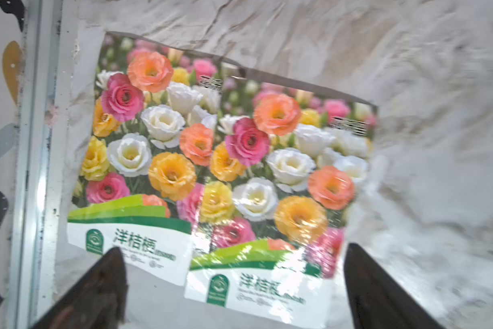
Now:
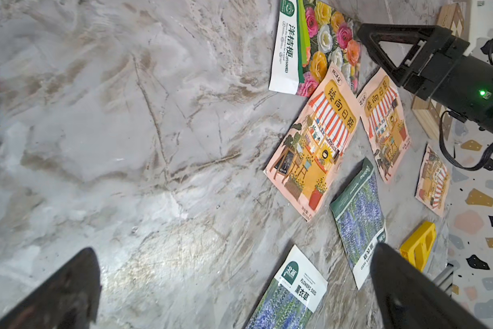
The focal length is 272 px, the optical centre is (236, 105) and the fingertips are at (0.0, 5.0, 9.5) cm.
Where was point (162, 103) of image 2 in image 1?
out of view
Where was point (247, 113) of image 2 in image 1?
out of view
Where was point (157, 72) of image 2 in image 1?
out of view
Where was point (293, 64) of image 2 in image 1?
out of view
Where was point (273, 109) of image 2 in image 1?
out of view
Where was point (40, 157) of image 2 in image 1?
[391, 189]
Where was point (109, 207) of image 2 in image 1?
[439, 255]
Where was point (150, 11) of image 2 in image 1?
out of view
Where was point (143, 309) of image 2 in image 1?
out of view
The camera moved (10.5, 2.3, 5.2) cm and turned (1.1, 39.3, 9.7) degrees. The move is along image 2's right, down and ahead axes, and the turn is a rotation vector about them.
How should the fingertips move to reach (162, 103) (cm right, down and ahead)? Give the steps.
Match in image 1: out of view, so can't triangulate
Estimated depth ~ 23.6 cm
Right of the camera = (x - centre x) * depth / focal length = (162 - 236) * 23.6 / 272 = -6.4 cm
Down from the camera = (y - centre y) * depth / focal length = (103 - 105) * 23.6 / 272 = -0.2 cm
Offset = (right, down, depth) - fingertips = (-6.4, -0.2, 23.6) - (0.0, 5.0, 9.5) = (-6.4, -5.2, 14.1) cm
Between the fingers? no
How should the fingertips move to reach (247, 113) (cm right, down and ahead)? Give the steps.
Match in image 1: out of view, so can't triangulate
Estimated depth ~ 29.0 cm
Right of the camera = (x - centre x) * depth / focal length = (247 - 236) * 29.0 / 272 = 1.2 cm
Down from the camera = (y - centre y) * depth / focal length = (113 - 105) * 29.0 / 272 = 0.9 cm
Offset = (right, down, depth) - fingertips = (1.2, 0.9, 29.0) - (0.0, 5.0, 9.5) = (1.2, -4.1, 19.5) cm
Between the fingers? no
